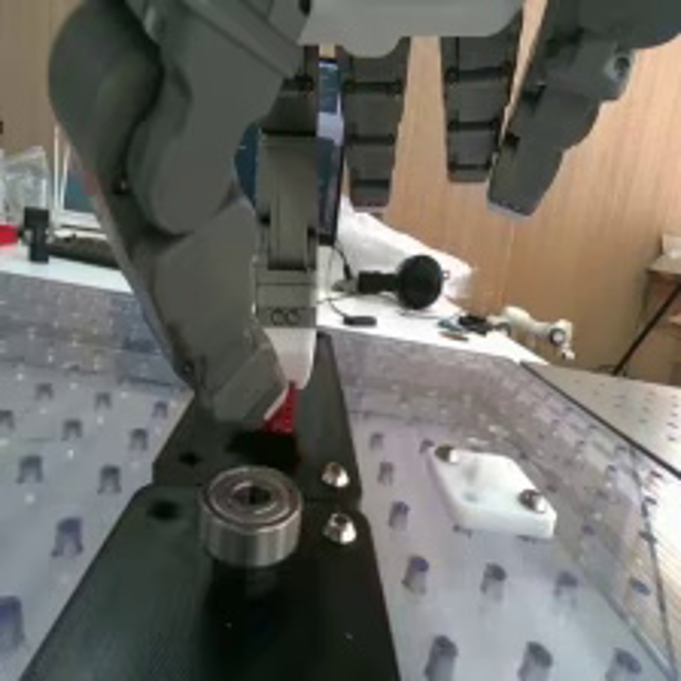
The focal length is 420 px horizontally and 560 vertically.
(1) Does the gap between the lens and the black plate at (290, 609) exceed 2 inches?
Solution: Yes.
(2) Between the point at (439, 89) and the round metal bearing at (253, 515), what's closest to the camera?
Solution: Going with the round metal bearing at (253, 515).
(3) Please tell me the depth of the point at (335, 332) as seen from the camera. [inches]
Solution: I'd say 14.4 inches.
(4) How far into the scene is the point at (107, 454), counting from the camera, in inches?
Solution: That's 5.9 inches.
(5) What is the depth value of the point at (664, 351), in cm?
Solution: Maybe 268.8 centimeters.
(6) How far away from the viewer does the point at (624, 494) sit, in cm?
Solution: About 19.5 centimeters.
